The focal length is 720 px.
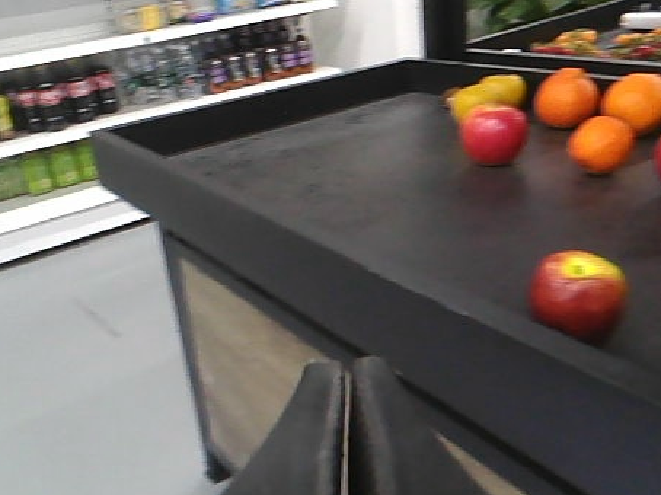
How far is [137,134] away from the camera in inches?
49.56

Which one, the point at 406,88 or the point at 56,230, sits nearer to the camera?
the point at 406,88

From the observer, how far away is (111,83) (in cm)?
287.2

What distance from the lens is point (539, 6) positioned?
2737 mm

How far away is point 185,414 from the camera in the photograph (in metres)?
1.704

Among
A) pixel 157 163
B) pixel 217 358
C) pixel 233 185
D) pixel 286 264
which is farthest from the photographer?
pixel 217 358

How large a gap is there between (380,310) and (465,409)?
4.41 inches

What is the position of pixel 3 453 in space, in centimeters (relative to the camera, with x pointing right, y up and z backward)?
(-73.4, -46.3, -165.5)

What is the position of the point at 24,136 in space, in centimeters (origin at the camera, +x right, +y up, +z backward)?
(-115.7, 42.2, -275.3)

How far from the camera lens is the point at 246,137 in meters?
1.349

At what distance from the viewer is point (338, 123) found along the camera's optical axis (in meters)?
1.379

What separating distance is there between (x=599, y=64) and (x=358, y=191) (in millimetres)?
586

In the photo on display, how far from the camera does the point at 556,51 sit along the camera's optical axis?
1.641m

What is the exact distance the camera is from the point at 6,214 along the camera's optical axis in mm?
2742

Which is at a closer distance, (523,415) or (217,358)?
(523,415)

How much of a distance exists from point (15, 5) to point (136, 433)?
6.284 ft

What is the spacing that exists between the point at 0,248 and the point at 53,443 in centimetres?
119.9

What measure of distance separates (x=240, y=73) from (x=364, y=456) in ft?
10.150

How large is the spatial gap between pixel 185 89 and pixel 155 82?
5.69 inches

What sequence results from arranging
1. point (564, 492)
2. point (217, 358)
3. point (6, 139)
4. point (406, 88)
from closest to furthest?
point (564, 492) → point (217, 358) → point (406, 88) → point (6, 139)

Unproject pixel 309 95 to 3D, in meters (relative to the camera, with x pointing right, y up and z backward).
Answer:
(-0.043, 0.304, -1.436)

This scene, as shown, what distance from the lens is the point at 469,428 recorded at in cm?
67.6
